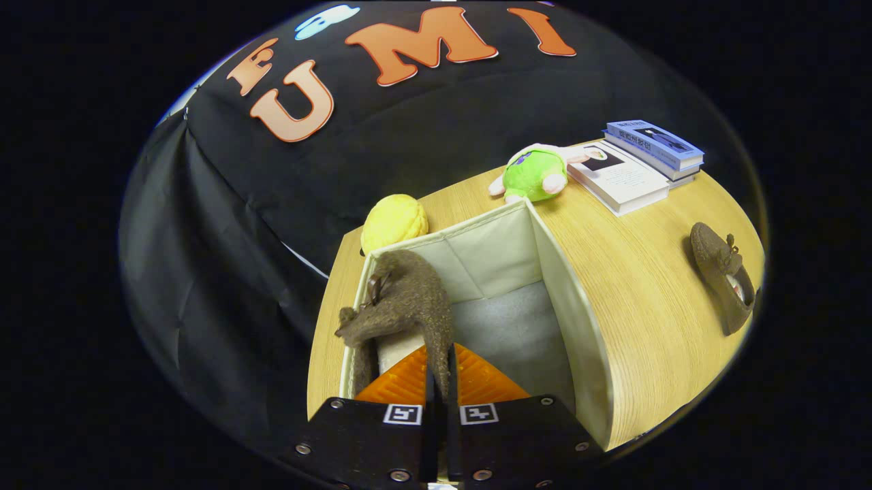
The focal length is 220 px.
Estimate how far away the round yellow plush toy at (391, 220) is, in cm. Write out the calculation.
Physical size ≈ 14.4 cm
Opposite edges: (361, 231), (424, 209)
Apparent size = √((424 − 361)² + (231 − 209)²) = 67 px
Depth = focal length × physical size ÷ apparent size = 220 × 14.4 ÷ 67 = 47.3 cm
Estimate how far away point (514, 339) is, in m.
0.264
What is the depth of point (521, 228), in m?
0.218
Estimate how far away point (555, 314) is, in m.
0.257
